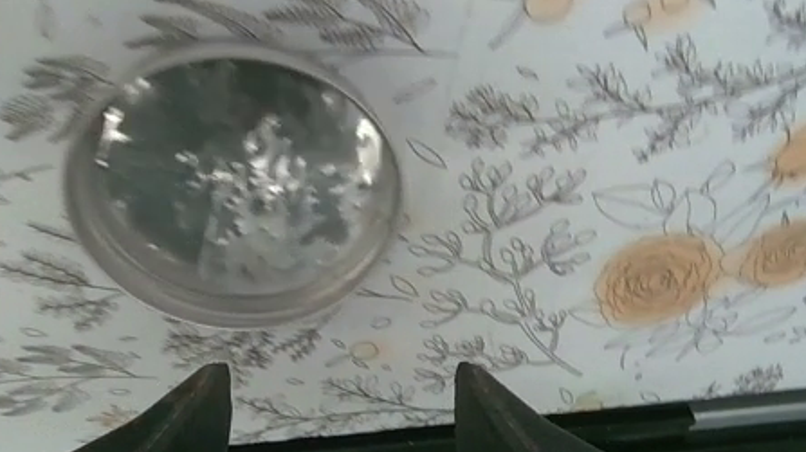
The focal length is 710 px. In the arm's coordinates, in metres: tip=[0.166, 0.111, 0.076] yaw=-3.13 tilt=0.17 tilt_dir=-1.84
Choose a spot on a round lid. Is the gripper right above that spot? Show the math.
Round lid: pixel (233, 180)
Spot straight below the gripper: (333, 207)
Gap right in the picture ≈ -0.026 m
Gap up in the picture ≈ 0.010 m
Picture right, in the arm's axes = (cos(yaw), sin(yaw)) = (cos(-3.13), sin(-3.13)) = (-1.000, -0.012)
Picture up, in the arm's axes = (-sin(yaw), cos(yaw)) = (0.012, -1.000)
Move = gap right × picture right + gap up × picture up = -0.026 × (-1.000, -0.012) + 0.010 × (0.012, -1.000) = (0.026, -0.010) m
Target = tip + move = (0.166, 0.111) + (0.026, -0.010) = (0.192, 0.101) m
Length of the move = √(0.026² + (-0.010)²) = 0.028 m
Lined up (within 0.02 m)? 0.028 ≥ 0.02, so no
